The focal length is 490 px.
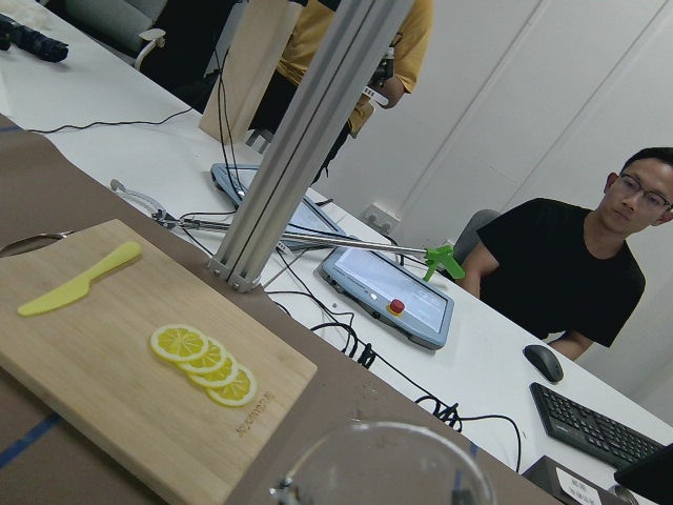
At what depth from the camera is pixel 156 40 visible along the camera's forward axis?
2.241 m

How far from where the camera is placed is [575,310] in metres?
1.483

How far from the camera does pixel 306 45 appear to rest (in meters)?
1.574

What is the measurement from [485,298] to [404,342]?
697 mm

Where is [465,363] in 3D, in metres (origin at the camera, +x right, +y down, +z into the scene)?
(0.266, 0.235, 1.014)

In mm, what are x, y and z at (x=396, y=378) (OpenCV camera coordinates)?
(105, 225, 859)

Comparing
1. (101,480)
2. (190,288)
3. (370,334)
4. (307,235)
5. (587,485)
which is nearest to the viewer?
(101,480)

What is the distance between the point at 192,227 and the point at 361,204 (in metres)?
1.798

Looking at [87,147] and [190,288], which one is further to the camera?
[87,147]

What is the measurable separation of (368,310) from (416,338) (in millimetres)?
110

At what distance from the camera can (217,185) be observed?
1.094 meters

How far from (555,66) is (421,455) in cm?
229.8

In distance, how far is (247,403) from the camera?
502 mm

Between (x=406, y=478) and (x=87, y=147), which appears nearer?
(x=406, y=478)

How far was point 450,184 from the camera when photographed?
2458mm

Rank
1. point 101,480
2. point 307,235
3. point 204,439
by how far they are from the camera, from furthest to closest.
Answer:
point 307,235
point 204,439
point 101,480

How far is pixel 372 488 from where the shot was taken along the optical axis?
0.748 feet

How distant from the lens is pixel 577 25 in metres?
2.063

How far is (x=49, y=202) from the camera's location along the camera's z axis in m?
0.623

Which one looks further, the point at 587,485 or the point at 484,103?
the point at 484,103

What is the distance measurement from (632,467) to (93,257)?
761mm

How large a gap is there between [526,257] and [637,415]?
0.506 m

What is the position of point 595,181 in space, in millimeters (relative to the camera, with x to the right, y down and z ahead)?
(1198, -322, 2256)
